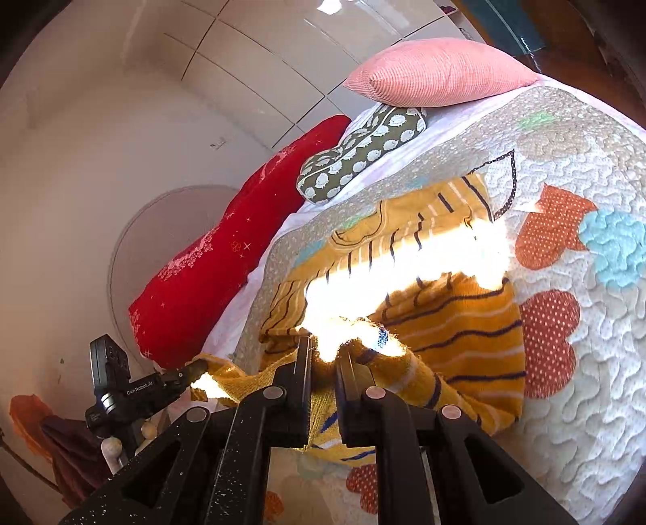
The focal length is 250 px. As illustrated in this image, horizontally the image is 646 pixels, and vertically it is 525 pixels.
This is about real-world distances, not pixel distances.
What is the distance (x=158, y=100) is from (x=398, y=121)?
7.604 feet

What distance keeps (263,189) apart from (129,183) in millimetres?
1253

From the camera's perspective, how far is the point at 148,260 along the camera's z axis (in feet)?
4.239

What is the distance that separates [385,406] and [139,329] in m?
0.941

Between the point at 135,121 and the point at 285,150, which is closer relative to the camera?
the point at 285,150

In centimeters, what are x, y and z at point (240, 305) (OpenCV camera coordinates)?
(-24.0, 8.3, 74.0)

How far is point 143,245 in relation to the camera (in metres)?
1.284

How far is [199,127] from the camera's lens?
176.5cm

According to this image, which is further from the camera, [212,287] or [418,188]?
[212,287]

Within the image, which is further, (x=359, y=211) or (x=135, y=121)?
(x=135, y=121)

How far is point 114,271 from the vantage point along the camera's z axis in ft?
3.667

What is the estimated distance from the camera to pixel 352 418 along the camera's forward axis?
0.071 metres

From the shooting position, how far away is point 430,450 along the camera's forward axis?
0.198 feet

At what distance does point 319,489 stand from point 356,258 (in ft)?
1.032

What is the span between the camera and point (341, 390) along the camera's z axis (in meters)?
0.083

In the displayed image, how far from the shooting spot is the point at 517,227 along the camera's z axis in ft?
0.659

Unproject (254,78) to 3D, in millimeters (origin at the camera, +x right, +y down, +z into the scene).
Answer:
(-568, -1778, 1619)
